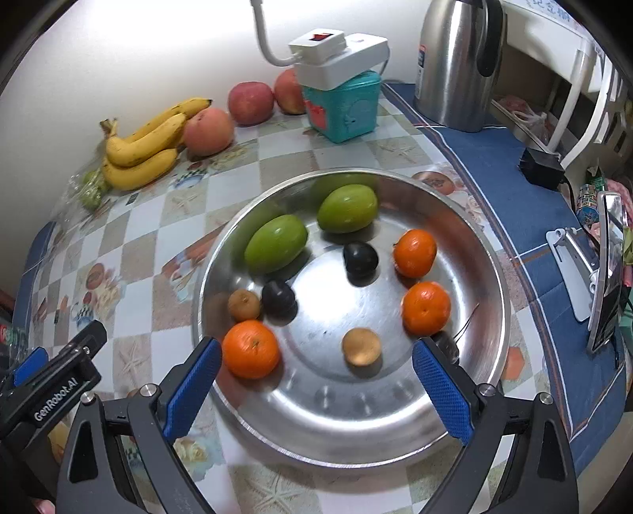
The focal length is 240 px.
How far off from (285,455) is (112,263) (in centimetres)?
29.9

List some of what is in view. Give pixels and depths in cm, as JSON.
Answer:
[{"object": "steel bowl", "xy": [491, 253], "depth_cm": 15.0}, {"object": "orange", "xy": [250, 349], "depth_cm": 14.3}, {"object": "small brown fruit", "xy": [360, 346], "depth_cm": 14.7}]

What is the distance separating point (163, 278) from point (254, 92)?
279mm

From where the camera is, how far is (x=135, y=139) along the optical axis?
0.264 m

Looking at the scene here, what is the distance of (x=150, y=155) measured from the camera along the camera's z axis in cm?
26.4

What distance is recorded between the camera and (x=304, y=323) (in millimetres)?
180

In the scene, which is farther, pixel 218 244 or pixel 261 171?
pixel 261 171

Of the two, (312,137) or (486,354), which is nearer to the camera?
(486,354)

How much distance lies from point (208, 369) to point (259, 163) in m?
0.243

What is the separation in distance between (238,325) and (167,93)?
42.6 centimetres

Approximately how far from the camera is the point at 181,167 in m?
0.291

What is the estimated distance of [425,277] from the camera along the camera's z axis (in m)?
0.183

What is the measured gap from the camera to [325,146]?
0.871 ft

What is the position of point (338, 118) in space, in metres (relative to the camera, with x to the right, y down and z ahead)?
(0.025, -0.172, 0.232)

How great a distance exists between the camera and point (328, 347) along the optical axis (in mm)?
170

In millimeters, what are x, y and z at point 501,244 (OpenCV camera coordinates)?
(182, -27, 186)

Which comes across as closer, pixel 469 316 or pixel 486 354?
pixel 486 354

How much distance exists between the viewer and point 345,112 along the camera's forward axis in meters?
0.225
